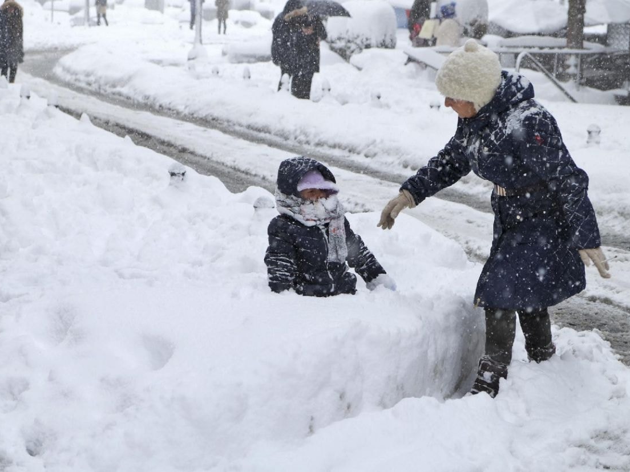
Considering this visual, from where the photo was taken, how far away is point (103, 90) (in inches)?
627

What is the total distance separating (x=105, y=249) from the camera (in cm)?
546

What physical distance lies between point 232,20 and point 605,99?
27.5 meters

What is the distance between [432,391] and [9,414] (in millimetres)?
1818

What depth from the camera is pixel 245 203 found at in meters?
6.35

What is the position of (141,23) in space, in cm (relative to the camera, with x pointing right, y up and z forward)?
(-868, 1062, 3838)

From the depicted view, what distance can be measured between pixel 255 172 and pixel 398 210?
5.04 meters

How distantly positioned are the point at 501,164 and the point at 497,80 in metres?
0.37

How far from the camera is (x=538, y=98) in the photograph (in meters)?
16.0

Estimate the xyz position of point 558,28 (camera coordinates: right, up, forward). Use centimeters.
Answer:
(653, 556, 2069)

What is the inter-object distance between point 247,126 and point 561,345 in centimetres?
843

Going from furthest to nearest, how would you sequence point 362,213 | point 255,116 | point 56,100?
point 255,116, point 56,100, point 362,213

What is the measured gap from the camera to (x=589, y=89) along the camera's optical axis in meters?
17.9

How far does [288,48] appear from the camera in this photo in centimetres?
1290

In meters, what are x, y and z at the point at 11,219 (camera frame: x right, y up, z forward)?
(-2.24, 0.12, 5.66)

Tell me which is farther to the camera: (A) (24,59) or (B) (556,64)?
(A) (24,59)

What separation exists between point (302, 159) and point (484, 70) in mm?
994

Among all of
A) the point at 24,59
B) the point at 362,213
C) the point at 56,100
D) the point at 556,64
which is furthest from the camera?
the point at 24,59

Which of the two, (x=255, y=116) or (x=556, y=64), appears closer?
(x=255, y=116)

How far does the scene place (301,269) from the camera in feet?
12.6

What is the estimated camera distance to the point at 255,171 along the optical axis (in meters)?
8.85

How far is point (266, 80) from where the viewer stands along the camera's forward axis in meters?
17.8
